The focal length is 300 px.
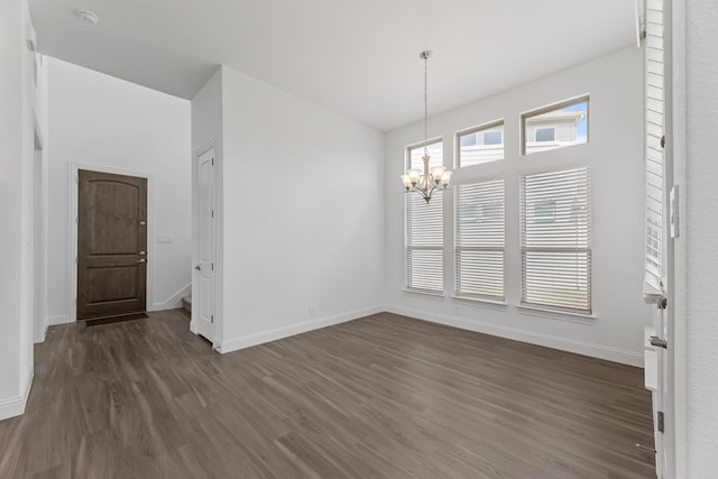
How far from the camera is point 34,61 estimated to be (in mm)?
2982

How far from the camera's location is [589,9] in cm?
268

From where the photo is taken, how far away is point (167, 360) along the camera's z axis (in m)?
3.30

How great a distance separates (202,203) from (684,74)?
4.57m

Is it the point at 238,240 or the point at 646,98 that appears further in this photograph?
the point at 238,240

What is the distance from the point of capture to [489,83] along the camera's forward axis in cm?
395

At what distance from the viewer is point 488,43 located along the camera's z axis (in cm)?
315

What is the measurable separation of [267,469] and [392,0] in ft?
11.9

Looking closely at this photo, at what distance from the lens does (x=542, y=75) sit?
377 cm

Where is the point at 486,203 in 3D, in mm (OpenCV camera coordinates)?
(1869, -527, 4352)

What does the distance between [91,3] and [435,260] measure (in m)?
4.99

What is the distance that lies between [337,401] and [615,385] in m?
2.56

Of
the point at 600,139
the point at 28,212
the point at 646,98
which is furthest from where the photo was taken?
the point at 600,139

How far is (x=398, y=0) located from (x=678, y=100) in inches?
101

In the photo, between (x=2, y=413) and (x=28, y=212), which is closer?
(x=2, y=413)

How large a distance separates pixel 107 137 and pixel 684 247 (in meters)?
7.09

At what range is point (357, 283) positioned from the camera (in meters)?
5.20

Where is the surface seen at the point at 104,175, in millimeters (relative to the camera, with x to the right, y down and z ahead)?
(-4426, -1114, 5164)

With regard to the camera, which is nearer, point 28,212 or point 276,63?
point 28,212

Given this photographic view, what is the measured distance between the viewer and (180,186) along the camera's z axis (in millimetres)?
5957

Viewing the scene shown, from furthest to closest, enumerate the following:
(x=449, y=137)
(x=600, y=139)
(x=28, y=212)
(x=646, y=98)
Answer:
(x=449, y=137)
(x=600, y=139)
(x=28, y=212)
(x=646, y=98)

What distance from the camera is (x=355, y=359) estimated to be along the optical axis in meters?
3.34

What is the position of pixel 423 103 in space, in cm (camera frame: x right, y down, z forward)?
(99, -209, 457)
